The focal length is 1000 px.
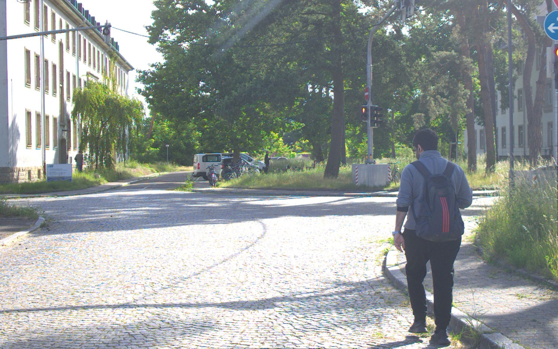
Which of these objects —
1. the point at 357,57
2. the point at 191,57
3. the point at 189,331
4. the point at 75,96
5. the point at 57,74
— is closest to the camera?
the point at 189,331

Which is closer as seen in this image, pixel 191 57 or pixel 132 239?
pixel 132 239

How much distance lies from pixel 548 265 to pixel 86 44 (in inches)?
2662

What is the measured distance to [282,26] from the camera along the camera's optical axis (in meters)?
48.1

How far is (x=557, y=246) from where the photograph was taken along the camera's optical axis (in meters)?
11.4

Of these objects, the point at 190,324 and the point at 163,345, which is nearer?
the point at 163,345

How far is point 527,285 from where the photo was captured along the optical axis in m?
10.9

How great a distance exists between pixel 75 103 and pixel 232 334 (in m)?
63.5

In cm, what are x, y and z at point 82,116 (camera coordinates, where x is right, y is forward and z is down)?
(-1400, 7150, -388)

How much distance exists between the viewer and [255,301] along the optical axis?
10608 mm

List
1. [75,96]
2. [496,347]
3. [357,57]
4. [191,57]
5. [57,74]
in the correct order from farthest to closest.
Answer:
[75,96] → [57,74] → [191,57] → [357,57] → [496,347]

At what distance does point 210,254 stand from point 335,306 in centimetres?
544

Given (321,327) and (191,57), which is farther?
(191,57)

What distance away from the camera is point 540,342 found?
25.5 feet

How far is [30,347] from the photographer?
814 centimetres

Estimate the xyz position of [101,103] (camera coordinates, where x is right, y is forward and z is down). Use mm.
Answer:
(-12373, 70087, -4691)

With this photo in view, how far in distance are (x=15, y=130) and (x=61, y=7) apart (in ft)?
52.7

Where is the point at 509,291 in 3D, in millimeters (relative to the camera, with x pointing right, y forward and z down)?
(2453, 10534, 1270)

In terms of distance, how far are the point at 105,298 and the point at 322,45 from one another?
35575mm

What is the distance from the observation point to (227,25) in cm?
5976

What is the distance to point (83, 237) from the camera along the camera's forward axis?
19240 mm

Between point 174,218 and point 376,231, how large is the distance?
629 cm

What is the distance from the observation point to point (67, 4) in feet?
219
